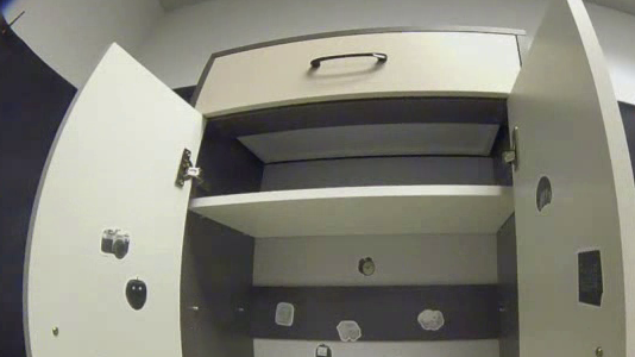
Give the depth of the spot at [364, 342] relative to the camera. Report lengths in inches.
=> 26.4 inches
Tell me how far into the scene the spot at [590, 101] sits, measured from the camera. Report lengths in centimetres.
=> 21.6 centimetres
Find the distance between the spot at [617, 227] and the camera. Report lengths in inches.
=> 6.5 inches
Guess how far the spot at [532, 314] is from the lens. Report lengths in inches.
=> 12.6 inches
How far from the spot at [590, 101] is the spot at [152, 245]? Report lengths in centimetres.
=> 49.9 centimetres
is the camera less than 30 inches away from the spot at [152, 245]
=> yep
